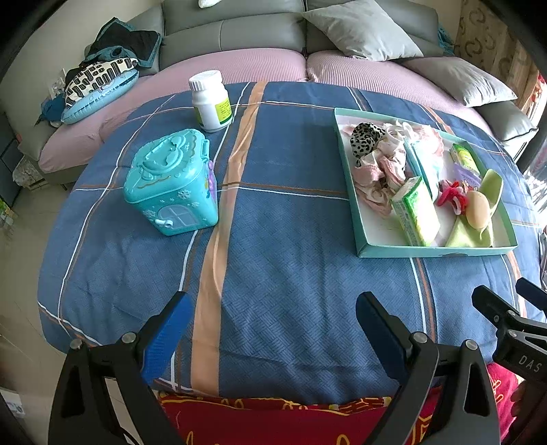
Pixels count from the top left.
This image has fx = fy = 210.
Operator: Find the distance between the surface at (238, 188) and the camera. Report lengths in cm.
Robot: 24
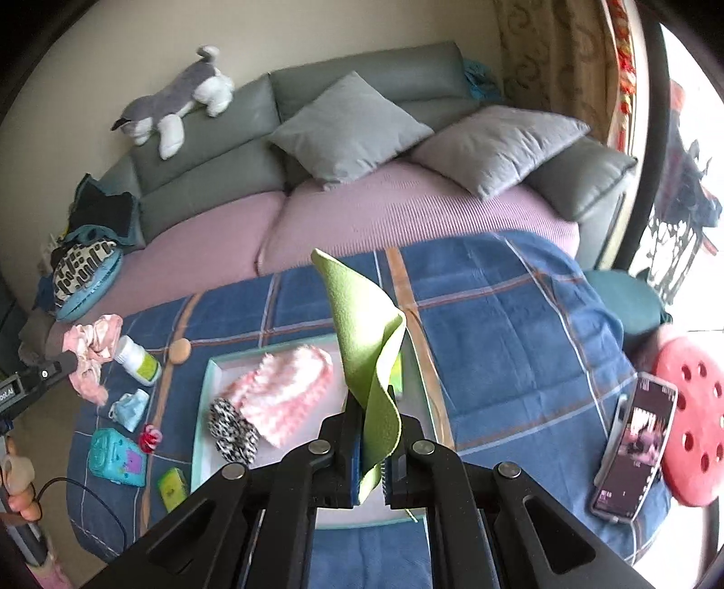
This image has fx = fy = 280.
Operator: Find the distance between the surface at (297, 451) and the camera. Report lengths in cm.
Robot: 8
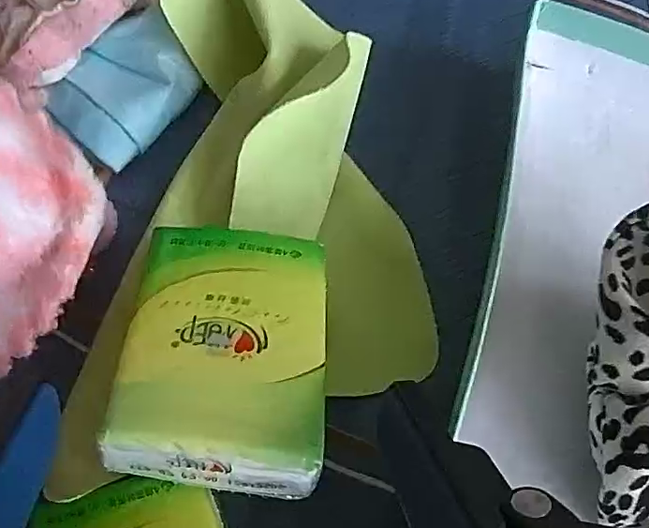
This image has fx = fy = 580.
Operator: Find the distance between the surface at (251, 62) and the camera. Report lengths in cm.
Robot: 18
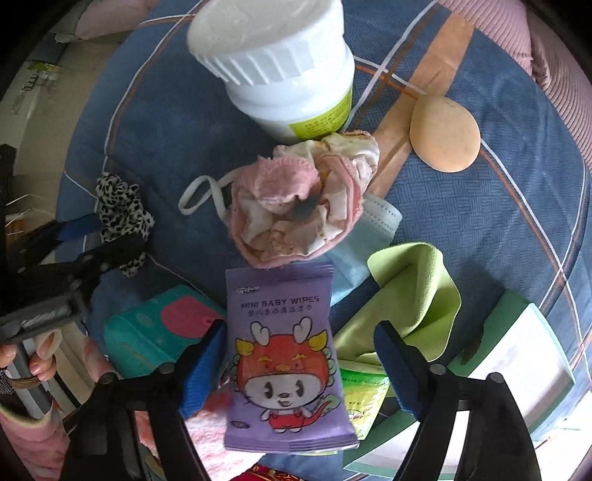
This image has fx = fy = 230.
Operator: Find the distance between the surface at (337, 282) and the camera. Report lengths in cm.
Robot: 12
